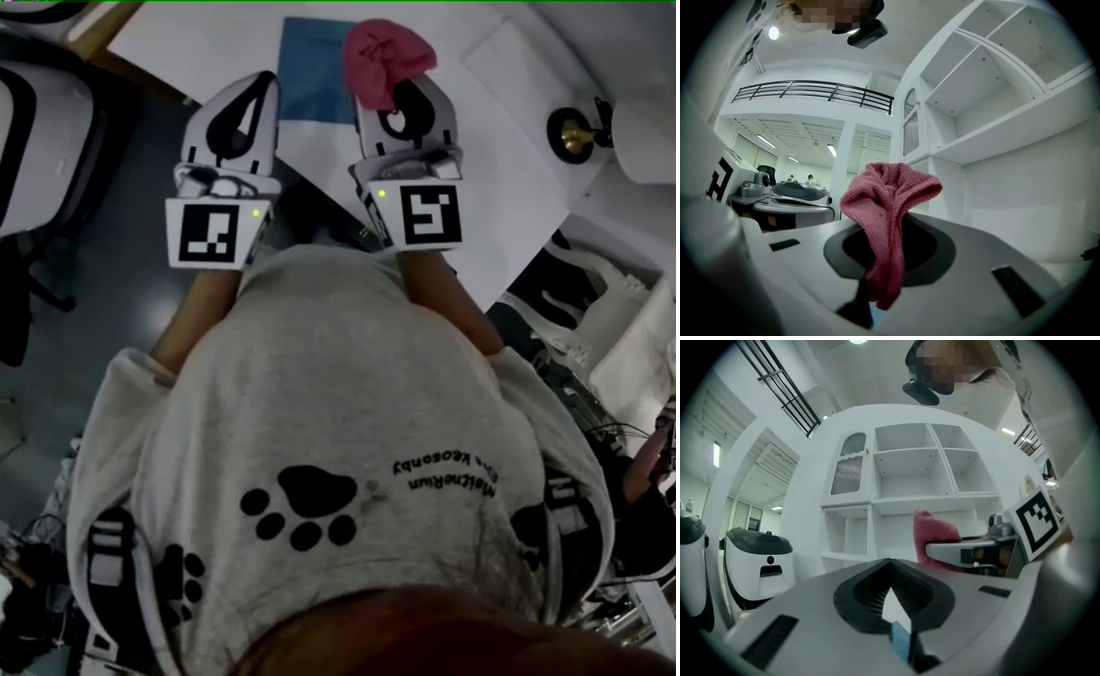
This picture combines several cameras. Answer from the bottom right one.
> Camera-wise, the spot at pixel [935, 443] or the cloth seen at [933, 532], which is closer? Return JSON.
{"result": "cloth seen at [933, 532]"}
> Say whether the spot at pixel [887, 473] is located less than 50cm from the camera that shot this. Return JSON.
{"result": false}
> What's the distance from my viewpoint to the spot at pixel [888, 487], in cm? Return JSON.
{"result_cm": 74.2}
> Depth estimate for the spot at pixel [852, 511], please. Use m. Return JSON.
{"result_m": 0.534}
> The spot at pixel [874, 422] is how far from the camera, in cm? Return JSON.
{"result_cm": 110.8}
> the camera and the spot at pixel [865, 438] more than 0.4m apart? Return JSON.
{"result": true}
